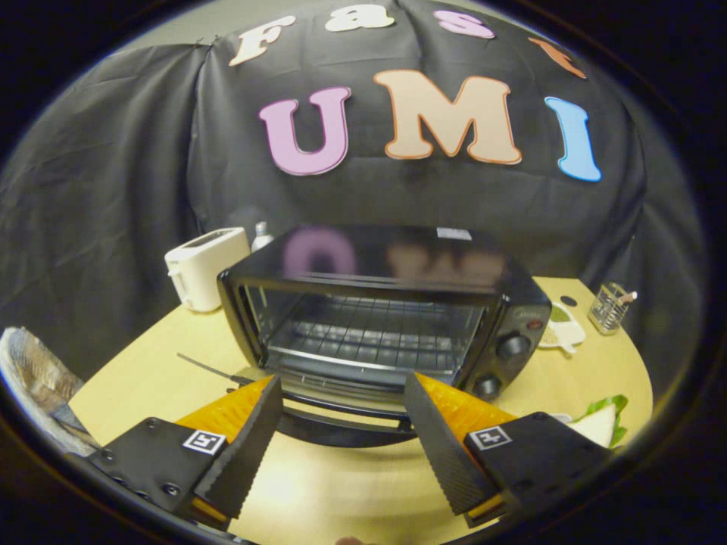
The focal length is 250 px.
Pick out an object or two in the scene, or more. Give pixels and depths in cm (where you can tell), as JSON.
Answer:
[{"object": "white toaster", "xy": [204, 267], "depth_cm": 44.4}, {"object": "sandwich", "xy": [603, 420]}, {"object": "pale wooden bench", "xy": [326, 484]}, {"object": "toaster oven", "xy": [381, 318], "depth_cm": 39.6}]

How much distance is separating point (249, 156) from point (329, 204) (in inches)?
12.91

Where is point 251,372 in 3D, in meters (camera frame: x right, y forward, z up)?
(-0.163, 0.308, -0.168)

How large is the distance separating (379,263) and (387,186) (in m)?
0.455

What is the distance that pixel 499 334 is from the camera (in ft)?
0.635

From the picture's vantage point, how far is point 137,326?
55.2 cm

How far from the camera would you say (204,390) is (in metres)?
0.278

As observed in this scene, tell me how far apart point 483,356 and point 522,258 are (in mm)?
553

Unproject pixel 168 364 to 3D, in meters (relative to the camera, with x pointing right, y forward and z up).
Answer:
(-0.353, 0.318, -0.190)

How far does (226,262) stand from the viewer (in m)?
0.498

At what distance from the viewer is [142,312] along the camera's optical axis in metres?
0.581

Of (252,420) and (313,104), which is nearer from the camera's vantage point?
(252,420)

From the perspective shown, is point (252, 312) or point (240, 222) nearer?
point (252, 312)

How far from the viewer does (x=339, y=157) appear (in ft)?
1.984

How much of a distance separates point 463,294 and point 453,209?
19.60 inches

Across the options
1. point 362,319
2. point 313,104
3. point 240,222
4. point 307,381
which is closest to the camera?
point 307,381

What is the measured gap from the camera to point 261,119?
0.575 metres

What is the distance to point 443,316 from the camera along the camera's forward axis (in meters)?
0.385
